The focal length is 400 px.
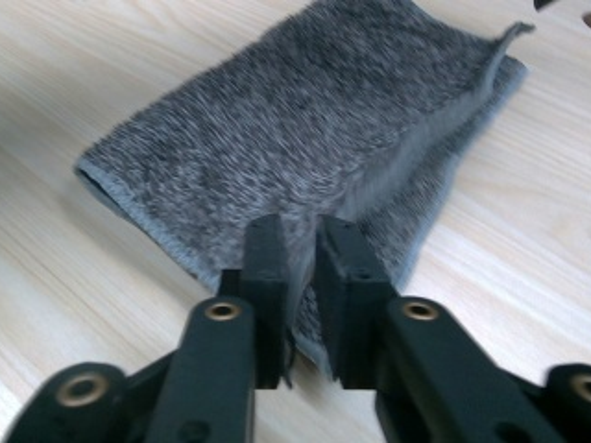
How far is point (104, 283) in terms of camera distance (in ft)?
0.497

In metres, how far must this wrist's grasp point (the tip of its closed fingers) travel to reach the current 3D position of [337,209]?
0.065

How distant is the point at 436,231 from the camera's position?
0.638 ft

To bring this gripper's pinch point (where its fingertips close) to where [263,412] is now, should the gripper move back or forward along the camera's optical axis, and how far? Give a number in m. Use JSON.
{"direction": "forward", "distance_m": 0.021}

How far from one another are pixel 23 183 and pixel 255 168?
107mm

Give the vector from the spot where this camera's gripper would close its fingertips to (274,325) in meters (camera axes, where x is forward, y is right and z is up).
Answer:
(-0.037, -0.004, -0.013)

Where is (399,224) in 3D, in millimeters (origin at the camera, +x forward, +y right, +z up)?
(186, 47, -1)

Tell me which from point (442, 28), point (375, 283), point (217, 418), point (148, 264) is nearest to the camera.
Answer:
point (217, 418)

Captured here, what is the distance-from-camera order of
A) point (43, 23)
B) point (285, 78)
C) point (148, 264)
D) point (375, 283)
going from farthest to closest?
point (43, 23), point (285, 78), point (148, 264), point (375, 283)

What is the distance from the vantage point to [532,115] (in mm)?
265

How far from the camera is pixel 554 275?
0.623 feet

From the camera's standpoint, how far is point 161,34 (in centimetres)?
26.0

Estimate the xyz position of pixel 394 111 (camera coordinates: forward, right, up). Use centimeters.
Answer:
(23.2, 5.5, 6.2)

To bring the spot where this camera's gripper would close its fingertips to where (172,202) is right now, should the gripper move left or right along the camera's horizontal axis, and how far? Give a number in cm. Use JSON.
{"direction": "left", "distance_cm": 5.3}

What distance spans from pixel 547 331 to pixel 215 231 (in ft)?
0.467

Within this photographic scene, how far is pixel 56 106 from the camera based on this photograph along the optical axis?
0.675 feet

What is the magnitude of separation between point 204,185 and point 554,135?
21.6 centimetres

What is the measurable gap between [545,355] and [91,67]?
27.1 cm

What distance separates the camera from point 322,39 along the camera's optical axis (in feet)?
0.822

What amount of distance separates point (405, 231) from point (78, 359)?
141 mm

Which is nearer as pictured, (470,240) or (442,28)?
(470,240)

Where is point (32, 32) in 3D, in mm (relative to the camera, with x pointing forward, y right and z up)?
(242, -168, 121)

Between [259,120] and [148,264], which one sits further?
[259,120]

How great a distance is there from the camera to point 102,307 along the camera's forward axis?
5.73 inches

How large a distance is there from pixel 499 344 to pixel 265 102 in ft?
0.512

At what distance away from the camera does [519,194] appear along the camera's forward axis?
0.219 m

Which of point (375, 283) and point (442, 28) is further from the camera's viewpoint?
point (442, 28)
